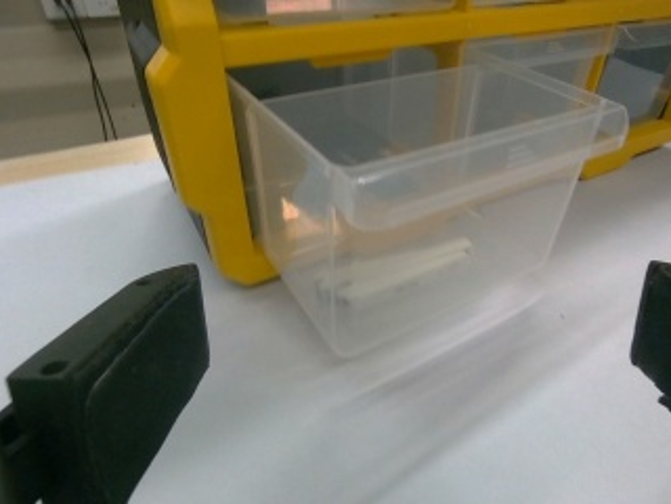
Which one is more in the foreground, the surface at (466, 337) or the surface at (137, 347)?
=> The closer one is the surface at (137, 347).
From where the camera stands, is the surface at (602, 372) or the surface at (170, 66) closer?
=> The surface at (170, 66) is closer to the camera.
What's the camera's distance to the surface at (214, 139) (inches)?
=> 7.1 inches, roughly.
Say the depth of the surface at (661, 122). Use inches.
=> Close to 13.7 inches.
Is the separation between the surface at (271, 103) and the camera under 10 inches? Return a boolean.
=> True
